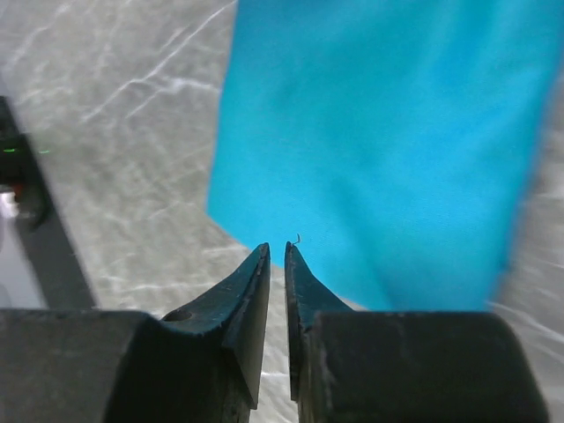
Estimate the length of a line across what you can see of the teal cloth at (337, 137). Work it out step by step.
Real span: about 19.9 cm
Endpoints: (219, 122), (535, 163)
Apparent span = sqrt((535 - 219)^2 + (163 - 122)^2) = 319 px
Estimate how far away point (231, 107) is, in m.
0.251
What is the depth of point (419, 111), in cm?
17.8
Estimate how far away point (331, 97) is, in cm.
20.2
